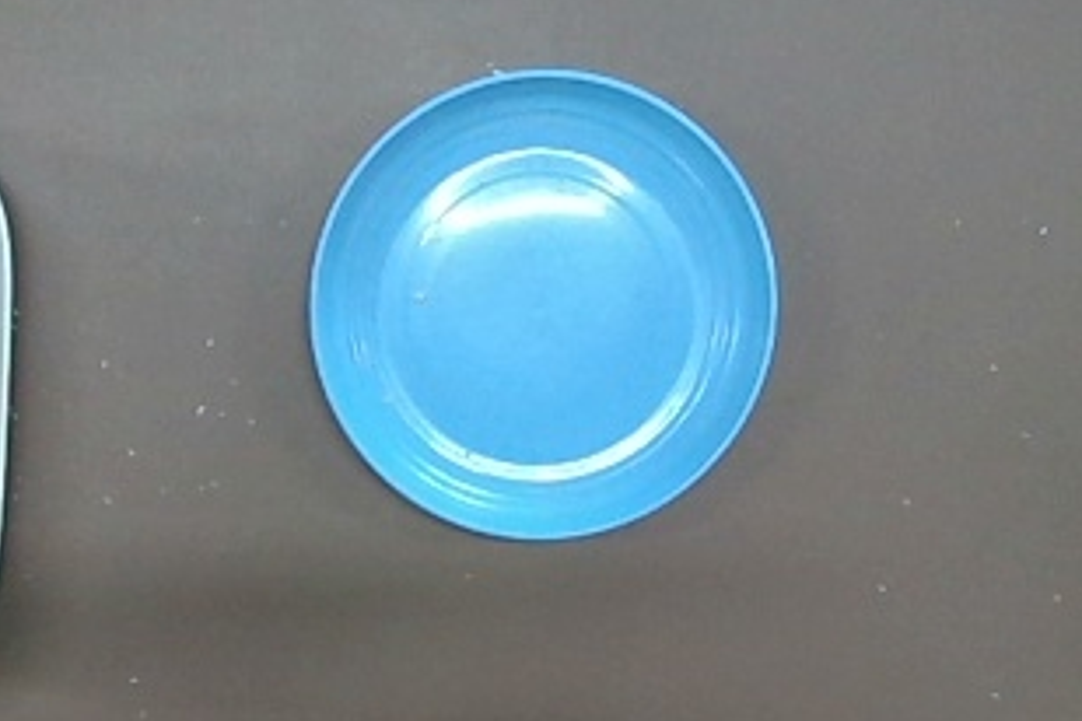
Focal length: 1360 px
need width of the blue plate at (541, 274)
A. 8 inches
B. 13 inches
C. 5 inches
A
What's the range from the camera to the blue plate at (541, 274)?
A. 23 inches
B. 13 inches
A
